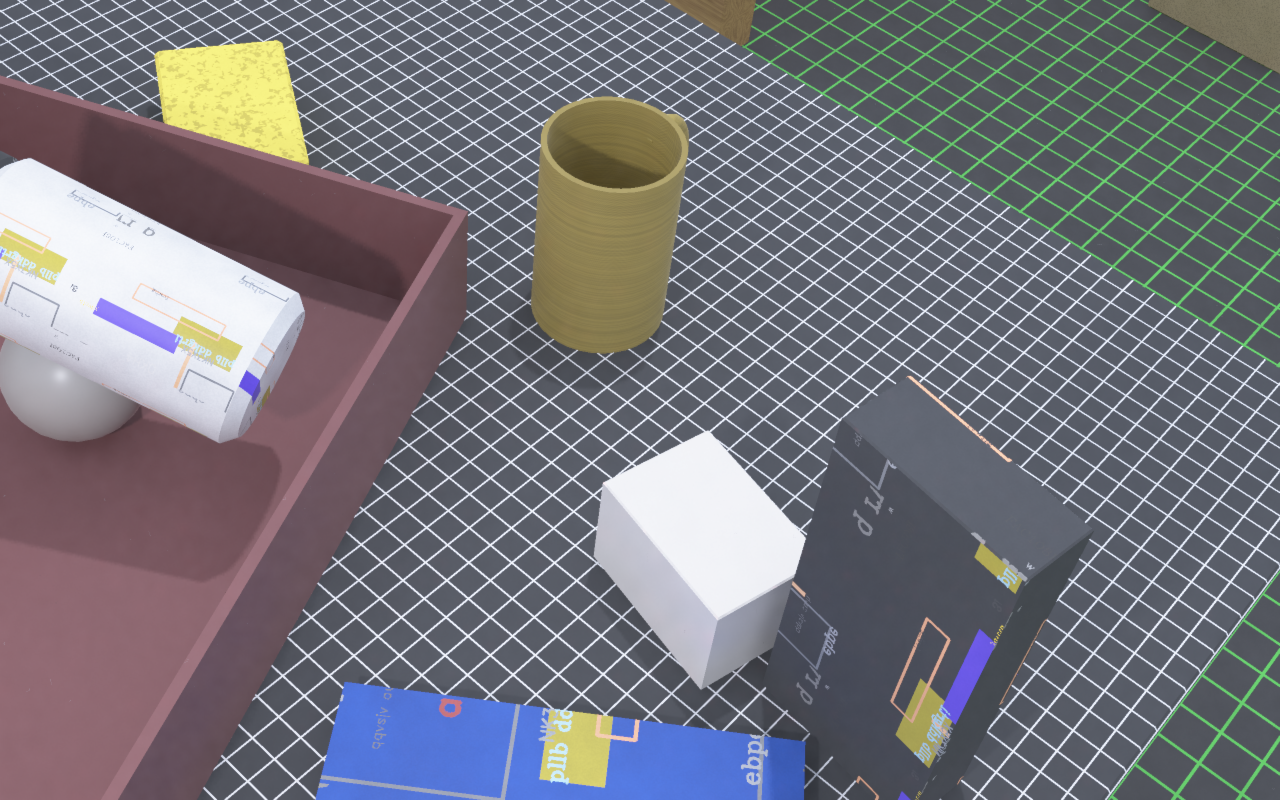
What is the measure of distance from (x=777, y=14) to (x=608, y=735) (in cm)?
189.2

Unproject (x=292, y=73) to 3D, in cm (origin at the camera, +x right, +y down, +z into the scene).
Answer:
(-21.1, -19.8, 94.6)

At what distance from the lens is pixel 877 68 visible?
91.49 inches

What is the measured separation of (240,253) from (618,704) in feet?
1.09

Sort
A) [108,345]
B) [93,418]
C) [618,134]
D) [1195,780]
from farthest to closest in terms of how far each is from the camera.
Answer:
[1195,780] → [618,134] → [93,418] → [108,345]

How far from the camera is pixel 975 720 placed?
610 mm

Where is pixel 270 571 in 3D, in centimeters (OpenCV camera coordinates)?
(-15.2, 7.1, 64.2)

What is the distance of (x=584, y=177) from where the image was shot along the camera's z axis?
81.5 centimetres

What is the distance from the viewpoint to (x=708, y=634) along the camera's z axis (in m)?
0.66

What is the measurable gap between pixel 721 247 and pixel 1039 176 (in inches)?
56.27

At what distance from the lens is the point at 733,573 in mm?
665

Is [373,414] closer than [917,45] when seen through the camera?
Yes

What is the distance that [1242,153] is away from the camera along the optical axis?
2.27 meters

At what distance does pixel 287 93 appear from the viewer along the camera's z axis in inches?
34.38

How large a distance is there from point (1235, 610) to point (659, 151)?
360mm

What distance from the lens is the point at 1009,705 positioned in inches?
27.67

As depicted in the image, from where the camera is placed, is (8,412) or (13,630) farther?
(8,412)
